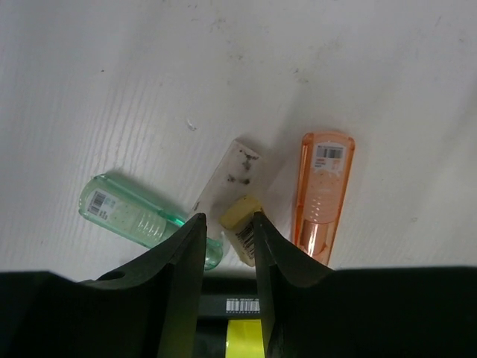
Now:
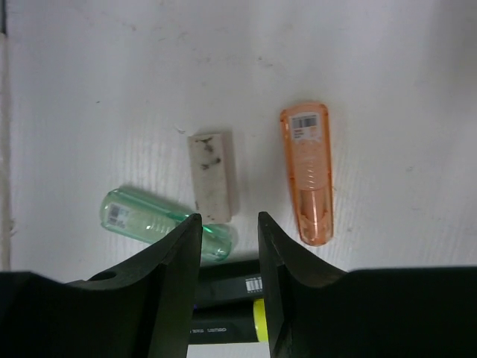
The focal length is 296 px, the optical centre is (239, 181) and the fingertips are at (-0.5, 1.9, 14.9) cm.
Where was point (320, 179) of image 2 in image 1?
[328, 213]
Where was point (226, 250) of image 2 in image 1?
[215, 260]
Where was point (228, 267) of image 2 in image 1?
[210, 281]
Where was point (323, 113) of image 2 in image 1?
[349, 148]
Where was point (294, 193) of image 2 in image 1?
[298, 221]
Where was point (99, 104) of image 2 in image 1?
[102, 73]
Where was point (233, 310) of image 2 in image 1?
[206, 326]
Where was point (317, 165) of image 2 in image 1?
[329, 199]
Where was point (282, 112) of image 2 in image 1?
[307, 135]
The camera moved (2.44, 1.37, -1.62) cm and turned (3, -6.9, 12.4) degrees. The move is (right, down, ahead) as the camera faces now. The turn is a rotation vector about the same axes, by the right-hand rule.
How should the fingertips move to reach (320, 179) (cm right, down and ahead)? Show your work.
In image 1: (328, 213)
Lens distortion: small
Without the rotation = (328, 213) rotated by (-3, 6.9, -12.4) degrees = (376, 206)
Parallax in x = 376 - 320 = 56 px
Pixels from centre = 376 - 239 = 137 px
Depth = (focal length · move right - pixels from centre · move ahead) / parallax = (296 · 2.44 - 137 · (-1.62)) / 56 = (722.24 - (-221.94)) / 56 = 944.18 / 56 = 16.9 cm
Right of the camera = (x - centre x) · depth / focal length = (320 - 239) · 16.9 / 296 = 4.6 cm
Down from the camera = (y - centre y) · depth / focal length = (179 - 181) · 16.9 / 296 = -0.1 cm
Offset = (right, down, depth) - fingertips = (4.6, -0.1, 16.9) - (-0.5, 1.9, 14.9) = (5.1, -2.0, 2.0) cm
Is that point where the fingertips would close? no
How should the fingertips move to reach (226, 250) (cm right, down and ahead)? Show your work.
In image 1: (215, 260)
Lens distortion: small
Without the rotation = (215, 260) rotated by (-3, 6.9, -12.4) degrees = (270, 276)
Parallax in x = 270 - 226 = 44 px
Pixels from centre = 270 - 239 = 31 px
Depth = (focal length · move right - pixels from centre · move ahead) / parallax = (296 · 2.44 - 31 · (-1.62)) / 44 = (722.24 - (-50.22)) / 44 = 772.46 / 44 = 17.6 cm
Right of the camera = (x - centre x) · depth / focal length = (226 - 239) · 17.6 / 296 = -0.8 cm
Down from the camera = (y - centre y) · depth / focal length = (250 - 181) · 17.6 / 296 = 4.1 cm
Offset = (right, down, depth) - fingertips = (-0.8, 4.1, 17.6) - (-0.5, 1.9, 14.9) = (-0.3, 2.2, 2.7) cm
Is that point where the fingertips would close? no
